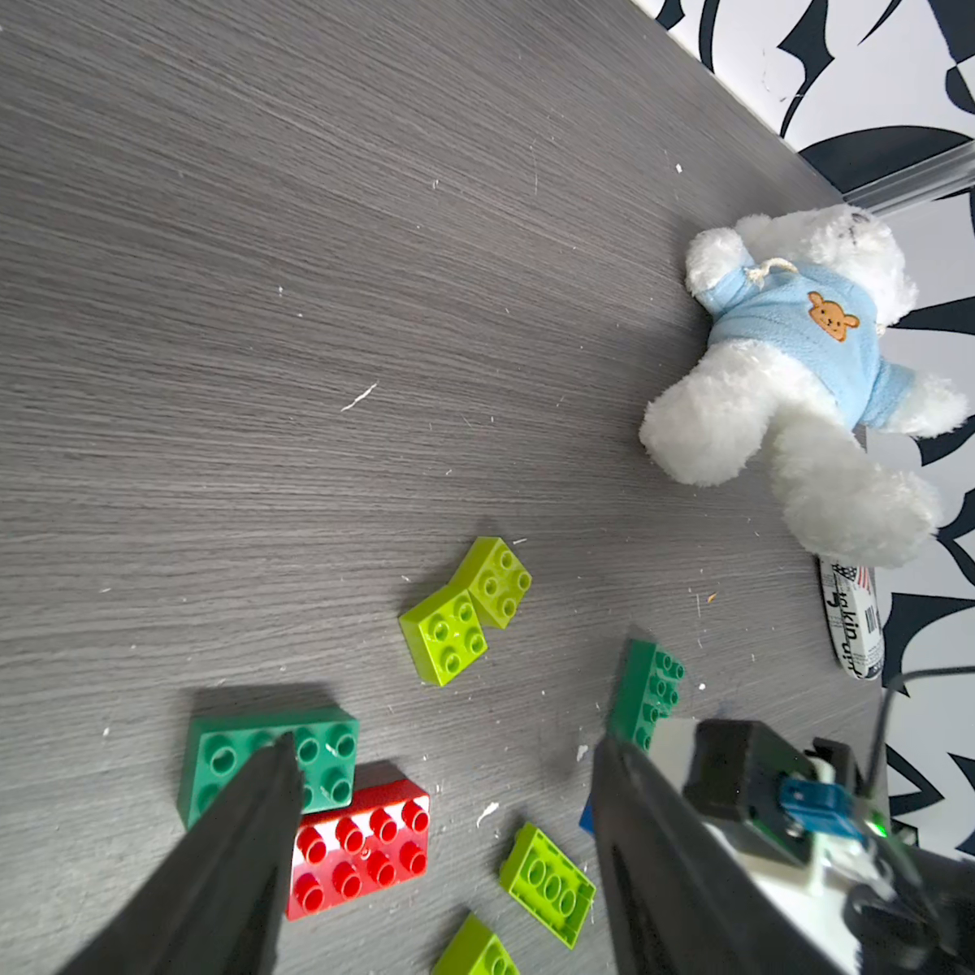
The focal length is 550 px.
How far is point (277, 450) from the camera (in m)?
0.24
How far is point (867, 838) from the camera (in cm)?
19.6
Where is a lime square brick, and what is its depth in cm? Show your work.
Location: (548, 885)
Endpoints: (528, 909), (571, 862)
Size in pixels = sqrt((571 - 528)**2 + (909 - 862)**2) = 64 px
Physical size ~ 3.3 cm
Depth = focal length * physical size / size in pixels = 550 * 3.3 / 64 = 28.4 cm
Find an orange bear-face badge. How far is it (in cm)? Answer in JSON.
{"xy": [825, 313], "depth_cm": 39.0}
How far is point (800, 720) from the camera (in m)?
0.50
